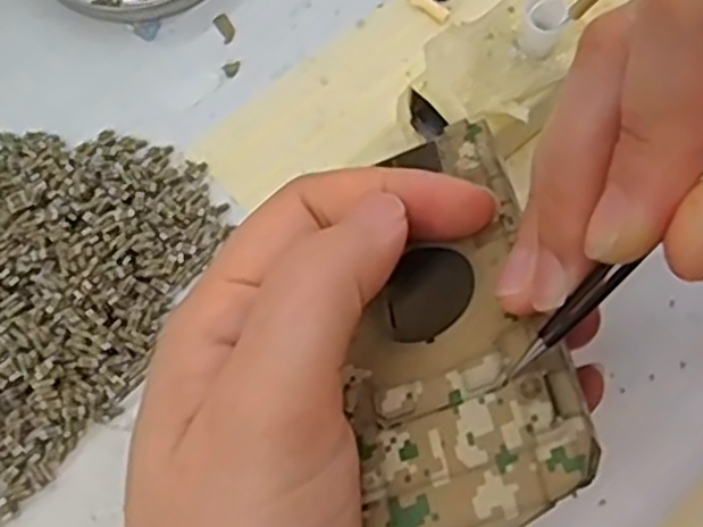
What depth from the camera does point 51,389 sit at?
24.5cm

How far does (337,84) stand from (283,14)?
3.4cm

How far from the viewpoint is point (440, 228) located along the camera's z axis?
0.181 metres

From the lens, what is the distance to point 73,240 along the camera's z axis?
25.6 centimetres

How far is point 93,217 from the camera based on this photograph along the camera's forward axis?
0.850 ft

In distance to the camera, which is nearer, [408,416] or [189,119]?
[408,416]

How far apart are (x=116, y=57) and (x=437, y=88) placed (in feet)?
0.384

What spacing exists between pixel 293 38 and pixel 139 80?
54 mm

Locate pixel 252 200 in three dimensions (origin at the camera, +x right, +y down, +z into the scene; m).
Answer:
(-0.031, -0.021, 0.269)

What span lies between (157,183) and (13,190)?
4.4cm

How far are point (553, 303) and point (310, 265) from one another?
0.046 m

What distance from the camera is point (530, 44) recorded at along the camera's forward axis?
0.795 feet

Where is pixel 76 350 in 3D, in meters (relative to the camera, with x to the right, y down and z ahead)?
(-0.078, 0.024, 0.248)

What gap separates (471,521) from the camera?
0.151 metres

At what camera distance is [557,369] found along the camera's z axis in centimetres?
15.7

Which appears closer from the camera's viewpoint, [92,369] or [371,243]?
[371,243]

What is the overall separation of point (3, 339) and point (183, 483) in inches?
4.83

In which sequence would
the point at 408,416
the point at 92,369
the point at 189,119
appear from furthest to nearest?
the point at 189,119 → the point at 92,369 → the point at 408,416

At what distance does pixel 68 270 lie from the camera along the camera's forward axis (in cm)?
25.3

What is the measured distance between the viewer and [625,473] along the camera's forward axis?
243 mm

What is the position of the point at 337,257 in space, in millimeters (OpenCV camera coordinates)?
(-2, -2, 161)

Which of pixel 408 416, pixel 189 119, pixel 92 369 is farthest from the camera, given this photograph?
pixel 189 119
